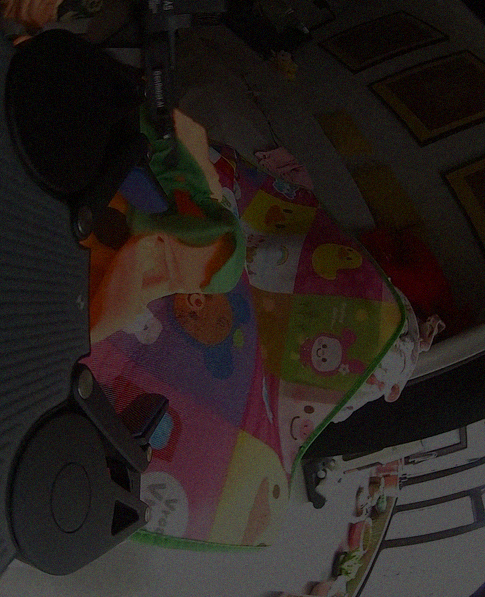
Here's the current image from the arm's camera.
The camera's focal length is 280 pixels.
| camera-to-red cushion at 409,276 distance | 83.5 centimetres |
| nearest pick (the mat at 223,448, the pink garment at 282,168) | The mat |
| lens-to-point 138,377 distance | 22.0 centimetres |
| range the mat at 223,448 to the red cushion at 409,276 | 89.3 centimetres |
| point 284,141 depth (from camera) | 140.4 centimetres |
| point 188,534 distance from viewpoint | 18.3 centimetres |
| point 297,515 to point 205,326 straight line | 139.8 centimetres |
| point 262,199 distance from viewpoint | 79.8 centimetres |
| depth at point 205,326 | 30.1 centimetres |
